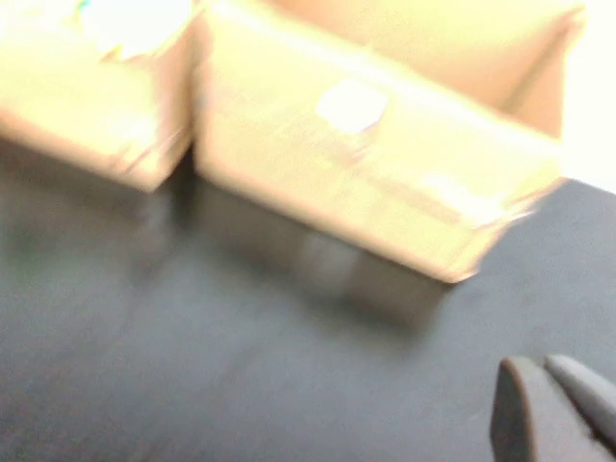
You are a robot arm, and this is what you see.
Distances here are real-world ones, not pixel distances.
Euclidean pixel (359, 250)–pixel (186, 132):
20 centimetres
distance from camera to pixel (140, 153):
52 centimetres
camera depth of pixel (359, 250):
55 centimetres
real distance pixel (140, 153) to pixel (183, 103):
6 centimetres
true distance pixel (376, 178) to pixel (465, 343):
17 centimetres
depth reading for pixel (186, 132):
56 centimetres
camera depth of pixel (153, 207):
53 centimetres
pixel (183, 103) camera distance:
52 centimetres
